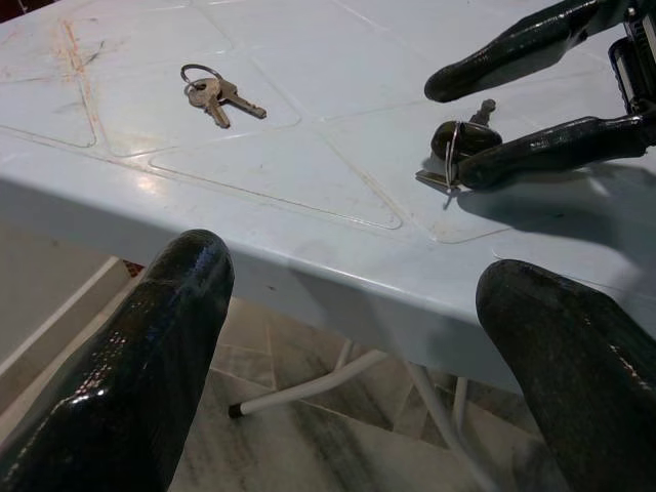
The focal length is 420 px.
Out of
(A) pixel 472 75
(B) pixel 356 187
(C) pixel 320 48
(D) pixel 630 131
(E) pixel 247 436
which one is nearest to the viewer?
(D) pixel 630 131

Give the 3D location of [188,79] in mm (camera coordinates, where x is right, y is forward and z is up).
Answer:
(-94, 278, 111)

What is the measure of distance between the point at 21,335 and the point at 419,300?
3.197ft

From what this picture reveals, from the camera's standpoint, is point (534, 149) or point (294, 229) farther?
point (294, 229)

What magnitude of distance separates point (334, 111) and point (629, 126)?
0.501ft

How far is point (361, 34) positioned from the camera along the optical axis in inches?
12.92

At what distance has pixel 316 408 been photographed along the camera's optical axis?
0.873 meters

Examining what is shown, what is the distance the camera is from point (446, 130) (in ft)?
0.653

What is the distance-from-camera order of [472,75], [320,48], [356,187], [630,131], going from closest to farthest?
[630,131] → [472,75] → [356,187] → [320,48]

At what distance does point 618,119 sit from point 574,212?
0.049m

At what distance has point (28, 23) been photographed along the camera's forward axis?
1.194 feet

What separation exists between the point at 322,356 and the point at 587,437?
89.0 cm

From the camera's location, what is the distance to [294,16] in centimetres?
35.5

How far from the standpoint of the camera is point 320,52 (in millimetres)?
306

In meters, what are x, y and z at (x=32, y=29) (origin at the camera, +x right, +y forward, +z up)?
(-0.251, 0.354, 0.183)

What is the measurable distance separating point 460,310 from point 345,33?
261mm

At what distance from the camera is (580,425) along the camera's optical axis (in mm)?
66

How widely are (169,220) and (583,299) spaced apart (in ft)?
0.560

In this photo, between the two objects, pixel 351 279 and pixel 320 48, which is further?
pixel 320 48

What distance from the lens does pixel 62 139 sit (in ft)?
0.790

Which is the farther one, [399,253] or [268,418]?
[268,418]

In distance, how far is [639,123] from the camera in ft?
0.451

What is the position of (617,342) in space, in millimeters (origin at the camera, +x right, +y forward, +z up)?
(43, 63, -15)
